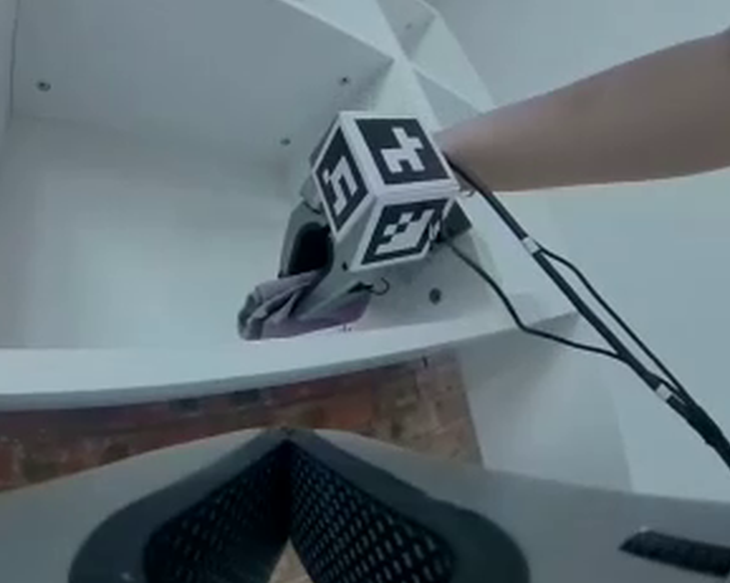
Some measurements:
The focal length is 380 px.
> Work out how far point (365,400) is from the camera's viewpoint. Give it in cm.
It's about 63.5 cm away.
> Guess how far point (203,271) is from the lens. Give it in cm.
Roughly 41.3 cm from the viewpoint.
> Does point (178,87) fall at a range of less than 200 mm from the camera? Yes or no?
no
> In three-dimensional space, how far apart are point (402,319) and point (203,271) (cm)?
That's roughly 23.1 cm.
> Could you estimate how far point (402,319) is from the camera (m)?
The camera is 0.409 m from point (402,319).
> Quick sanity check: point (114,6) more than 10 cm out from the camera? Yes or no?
yes
